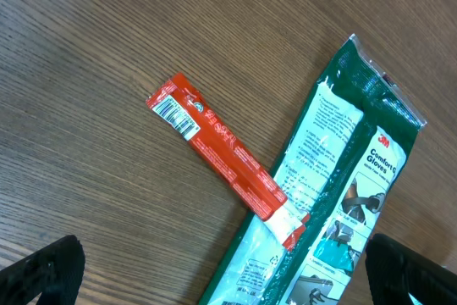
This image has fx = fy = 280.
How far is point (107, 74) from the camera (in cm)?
17.8
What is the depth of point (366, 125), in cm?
24.4
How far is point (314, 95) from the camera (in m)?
0.229
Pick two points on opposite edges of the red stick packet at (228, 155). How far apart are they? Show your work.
True size ≈ 16.1 cm
Edge pixels: (161, 86), (302, 231)
Size in pixels = √((302 - 161)² + (231 - 86)²) = 202 px
